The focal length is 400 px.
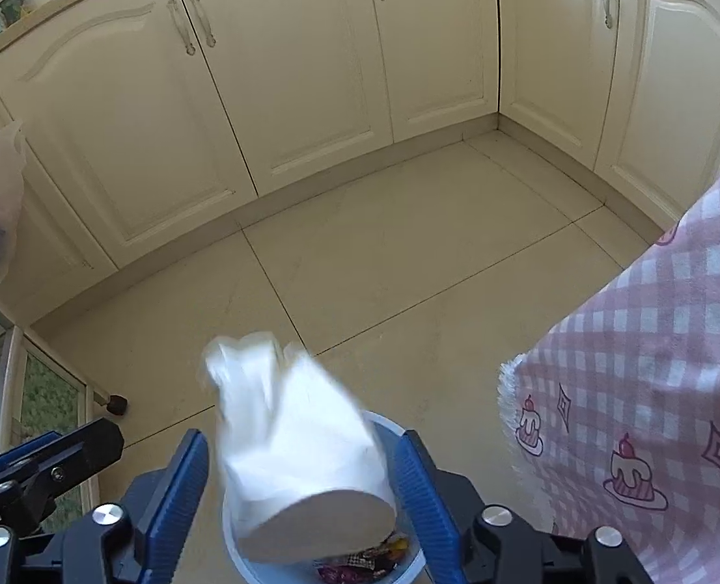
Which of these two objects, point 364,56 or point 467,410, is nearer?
point 467,410

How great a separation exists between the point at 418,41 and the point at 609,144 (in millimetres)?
572

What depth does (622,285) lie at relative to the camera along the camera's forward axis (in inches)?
7.59

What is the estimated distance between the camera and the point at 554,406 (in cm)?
27.3

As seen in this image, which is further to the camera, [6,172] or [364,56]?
[364,56]

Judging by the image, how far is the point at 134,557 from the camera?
56 millimetres

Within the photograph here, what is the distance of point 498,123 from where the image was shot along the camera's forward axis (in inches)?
50.01

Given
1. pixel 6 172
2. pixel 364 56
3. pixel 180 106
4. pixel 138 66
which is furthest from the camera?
pixel 364 56

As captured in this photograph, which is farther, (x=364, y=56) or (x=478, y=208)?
(x=478, y=208)

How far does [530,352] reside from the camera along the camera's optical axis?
0.323 meters

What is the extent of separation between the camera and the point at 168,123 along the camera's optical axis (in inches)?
30.62

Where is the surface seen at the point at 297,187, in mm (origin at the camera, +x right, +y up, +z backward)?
(-166, 293, -1088)

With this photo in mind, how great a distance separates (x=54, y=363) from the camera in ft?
1.957

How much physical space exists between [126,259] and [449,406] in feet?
2.869

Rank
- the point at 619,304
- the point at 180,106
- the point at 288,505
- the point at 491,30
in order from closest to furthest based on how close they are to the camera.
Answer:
the point at 288,505, the point at 619,304, the point at 180,106, the point at 491,30

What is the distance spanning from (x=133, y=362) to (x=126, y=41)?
0.741 meters

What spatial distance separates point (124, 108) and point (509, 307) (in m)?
0.936

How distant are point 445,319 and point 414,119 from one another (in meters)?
0.627

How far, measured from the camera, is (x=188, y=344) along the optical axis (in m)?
0.864

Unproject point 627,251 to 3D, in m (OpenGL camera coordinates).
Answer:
(0.723, 0.128, -0.906)

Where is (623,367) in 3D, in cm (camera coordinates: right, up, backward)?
(14.7, -3.6, -18.4)

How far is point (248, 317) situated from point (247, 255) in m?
0.200

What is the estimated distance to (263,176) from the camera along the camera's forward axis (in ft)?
3.309
